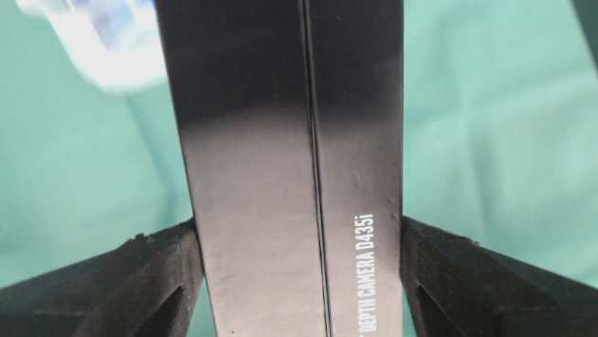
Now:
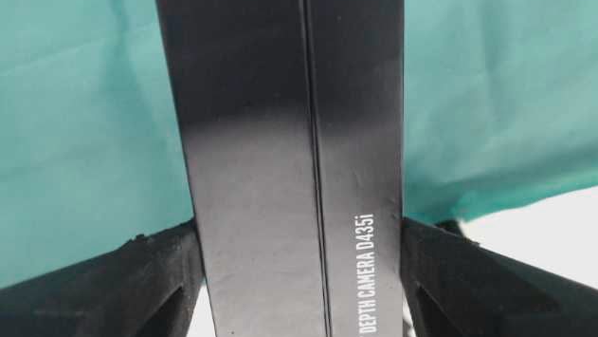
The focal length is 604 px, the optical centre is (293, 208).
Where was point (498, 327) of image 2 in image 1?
on the gripper
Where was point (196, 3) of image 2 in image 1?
moved
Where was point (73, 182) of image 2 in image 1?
hidden
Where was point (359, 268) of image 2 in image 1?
moved
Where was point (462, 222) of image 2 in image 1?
out of view
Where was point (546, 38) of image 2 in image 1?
[535, 191]
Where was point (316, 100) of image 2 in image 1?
moved
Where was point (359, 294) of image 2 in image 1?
moved
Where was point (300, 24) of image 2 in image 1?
moved
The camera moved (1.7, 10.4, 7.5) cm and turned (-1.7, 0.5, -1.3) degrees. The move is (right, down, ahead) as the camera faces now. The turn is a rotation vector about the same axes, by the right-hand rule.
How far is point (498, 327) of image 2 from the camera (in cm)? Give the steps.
Same point in image 1: it moves with the camera, so can't triangulate
Estimated depth ≈ 10.0 cm
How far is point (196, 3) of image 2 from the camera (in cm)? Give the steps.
Same point in image 1: it moved, so can't triangulate
Estimated depth ≈ 13.4 cm
